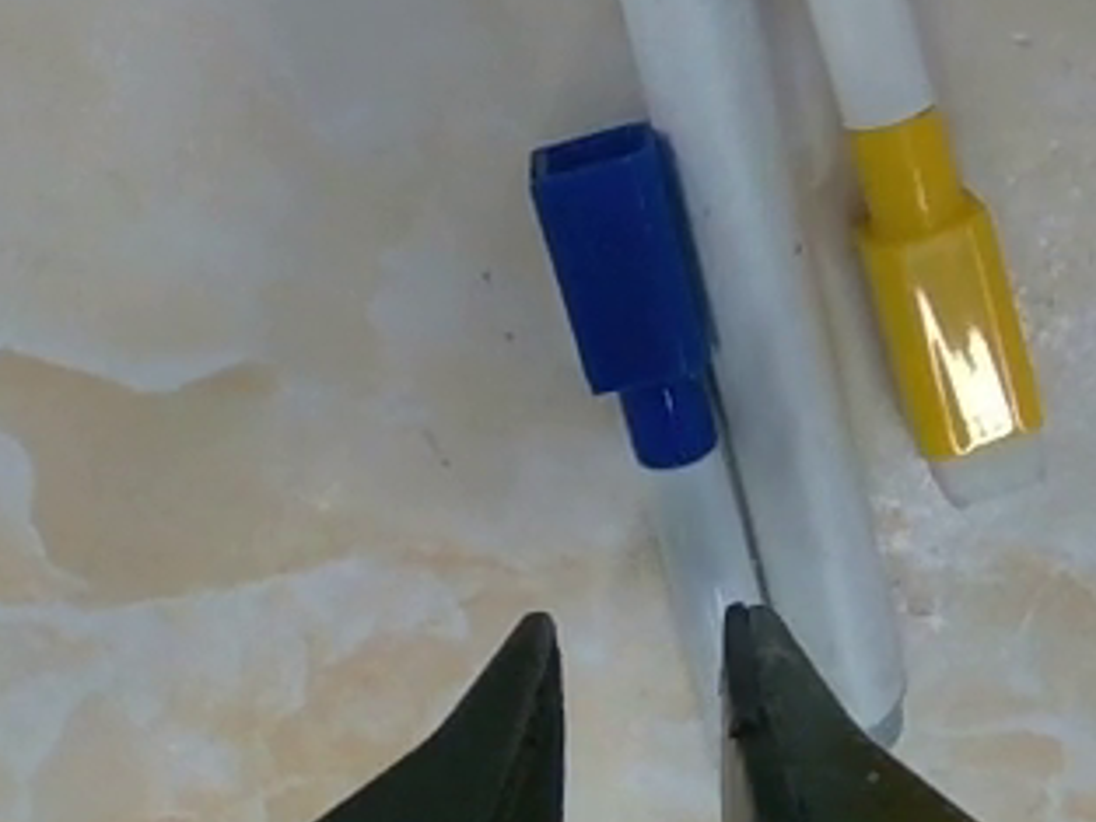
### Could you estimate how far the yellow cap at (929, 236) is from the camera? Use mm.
About 145 millimeters from the camera.

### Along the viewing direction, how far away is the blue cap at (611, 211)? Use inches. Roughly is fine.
The depth is 6 inches.

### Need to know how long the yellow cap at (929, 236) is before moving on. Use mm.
Estimated 34 millimeters.

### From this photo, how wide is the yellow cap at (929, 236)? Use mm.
About 13 millimeters.

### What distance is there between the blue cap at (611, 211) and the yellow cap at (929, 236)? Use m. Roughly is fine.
Approximately 0.03 meters.

